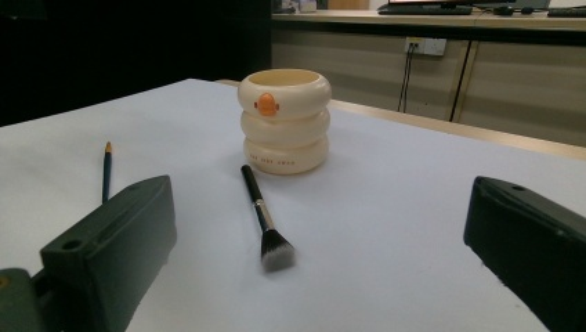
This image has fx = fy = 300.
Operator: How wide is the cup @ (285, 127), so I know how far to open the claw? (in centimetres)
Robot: The estimated width of the cup @ (285, 127) is 9.6 cm.
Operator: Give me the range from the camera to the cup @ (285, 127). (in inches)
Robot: In camera coordinates, the cup @ (285, 127) has a depth of 12.0 in.
